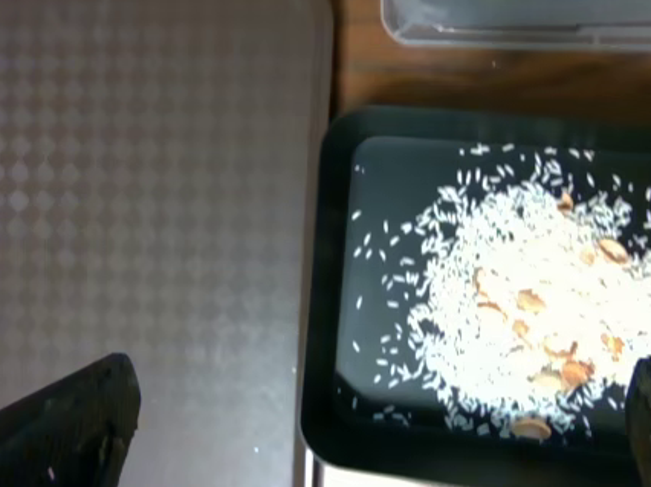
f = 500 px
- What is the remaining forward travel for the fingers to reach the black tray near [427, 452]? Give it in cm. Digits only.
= 12.2
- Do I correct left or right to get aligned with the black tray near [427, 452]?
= right
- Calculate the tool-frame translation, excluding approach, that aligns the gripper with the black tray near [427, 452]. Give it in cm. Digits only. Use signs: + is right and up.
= (2.7, -15.8)
